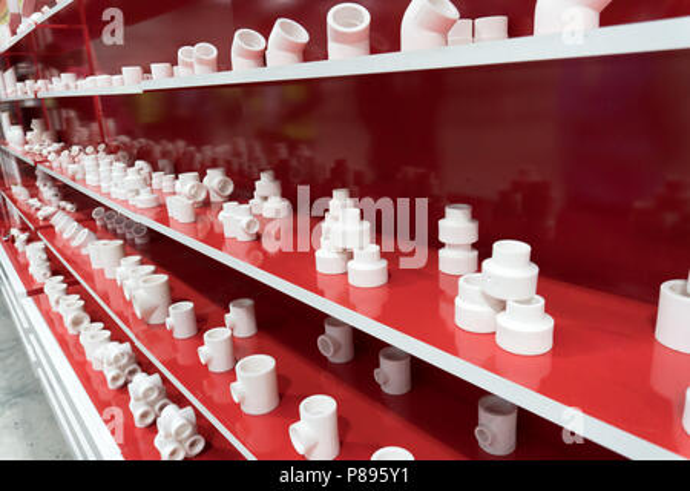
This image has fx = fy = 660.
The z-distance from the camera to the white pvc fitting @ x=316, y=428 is 87.4 centimeters.
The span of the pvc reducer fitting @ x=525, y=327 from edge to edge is 5.8 centimeters.
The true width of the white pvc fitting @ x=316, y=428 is 6.5 centimeters.
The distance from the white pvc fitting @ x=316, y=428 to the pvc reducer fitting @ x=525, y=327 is 34.3 centimeters.
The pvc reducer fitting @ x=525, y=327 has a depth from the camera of 66.1 centimeters.
